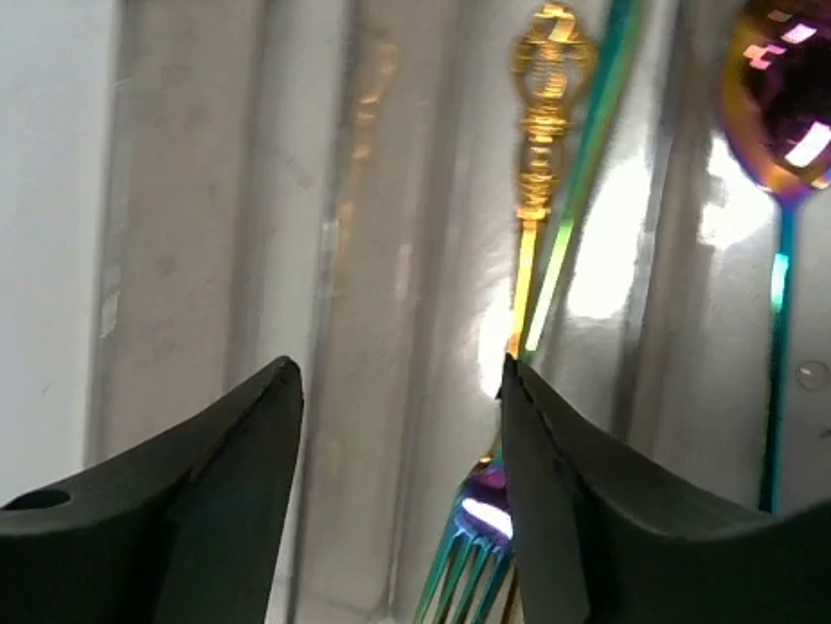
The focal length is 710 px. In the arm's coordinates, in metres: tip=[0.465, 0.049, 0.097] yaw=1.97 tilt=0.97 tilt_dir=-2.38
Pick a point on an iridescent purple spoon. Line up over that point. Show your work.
Iridescent purple spoon: pixel (808, 54)
Spot straight below the gripper: (525, 352)
Offset right in the picture: about 0.077 m
Offset up in the picture: about 0.073 m
Picture right, in the arm's axes = (cos(yaw), sin(yaw)) = (cos(1.97), sin(1.97)) = (-0.389, 0.921)
Picture up, in the arm's axes = (-sin(yaw), cos(yaw)) = (-0.921, -0.389)
Move = offset right * picture right + offset up * picture up = 0.077 * (-0.389, 0.921) + 0.073 * (-0.921, -0.389) = (-0.097, 0.043) m
Target = tip + move = (0.465, 0.049) + (-0.097, 0.043) = (0.368, 0.092) m
Distance to move = sqrt((-0.097)^2 + 0.043^2) = 0.106 m
Lined up already (within 0.02 m)? 0.106 >= 0.02, so no
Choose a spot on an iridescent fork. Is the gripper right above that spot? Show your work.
Iridescent fork: pixel (475, 549)
Spot straight below the gripper: (525, 352)
Offset right in the picture: about -0.012 m
Offset up in the picture: about -0.061 m
Picture right, in the arm's axes = (cos(yaw), sin(yaw)) = (cos(1.97), sin(1.97)) = (-0.389, 0.921)
Picture up, in the arm's axes = (-sin(yaw), cos(yaw)) = (-0.921, -0.389)
Move = offset right * picture right + offset up * picture up = -0.012 * (-0.389, 0.921) + (-0.061) * (-0.921, -0.389) = (0.061, 0.013) m
Target = tip + move = (0.465, 0.049) + (0.061, 0.013) = (0.526, 0.062) m
Distance to move = sqrt(0.061^2 + 0.013^2) = 0.062 m
Lined up (within 0.02 m)? 0.062 >= 0.02, so no
